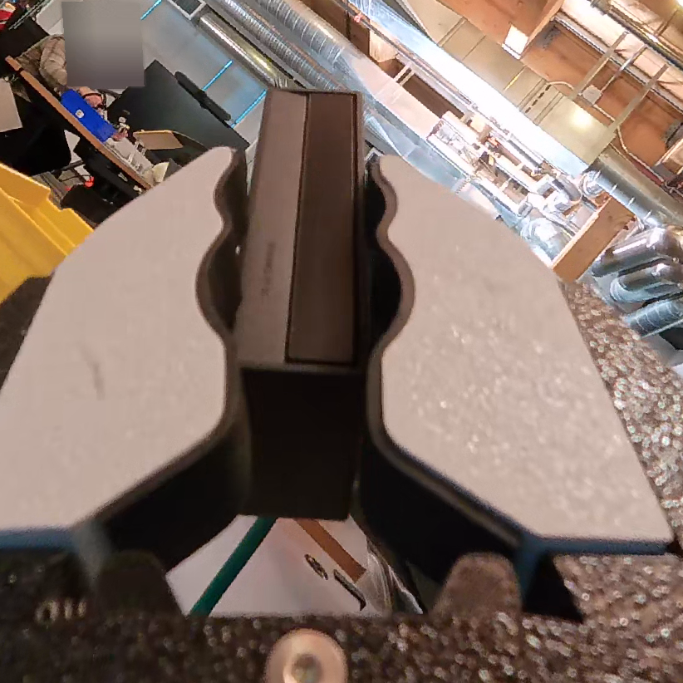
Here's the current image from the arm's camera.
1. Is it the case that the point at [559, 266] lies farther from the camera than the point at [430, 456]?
yep
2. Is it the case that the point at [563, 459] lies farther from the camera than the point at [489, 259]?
nope
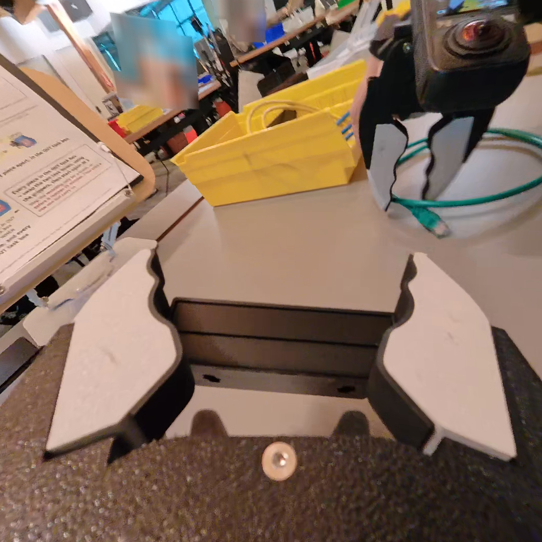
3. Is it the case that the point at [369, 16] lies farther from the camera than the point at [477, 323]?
yep
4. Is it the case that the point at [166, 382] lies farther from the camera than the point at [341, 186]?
nope
